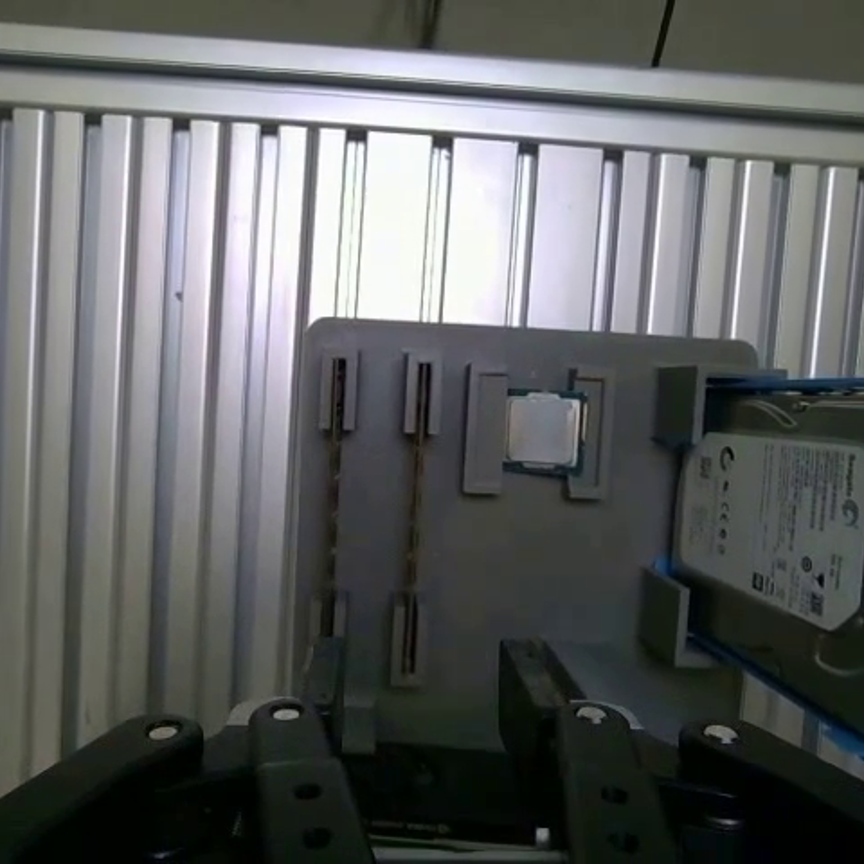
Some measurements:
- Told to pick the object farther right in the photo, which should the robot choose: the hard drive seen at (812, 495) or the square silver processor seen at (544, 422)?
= the hard drive
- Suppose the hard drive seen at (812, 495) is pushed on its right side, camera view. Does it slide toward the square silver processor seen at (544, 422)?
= yes
